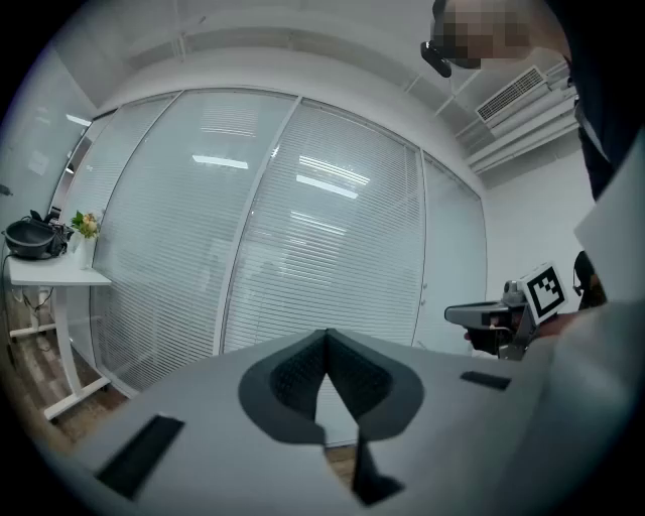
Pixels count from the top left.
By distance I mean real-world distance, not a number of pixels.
measured distance point (430, 292) to point (311, 187)	91.7 cm
which nearer point (430, 292) vs point (255, 179)	point (255, 179)
point (330, 252) depth	66.9 cm
point (359, 127)/point (332, 295) closer to camera	point (332, 295)
viewer distance to point (203, 194)	53.6 cm
depth to point (311, 187)	68.4 cm
